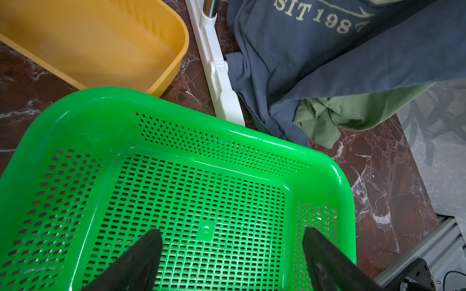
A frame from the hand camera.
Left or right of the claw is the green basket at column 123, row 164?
Left.
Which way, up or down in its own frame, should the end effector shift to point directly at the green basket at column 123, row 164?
Down.
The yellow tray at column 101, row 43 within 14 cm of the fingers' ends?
No.
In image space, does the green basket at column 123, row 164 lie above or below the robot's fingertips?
Above.
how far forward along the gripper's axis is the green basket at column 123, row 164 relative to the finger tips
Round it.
0.13 m.
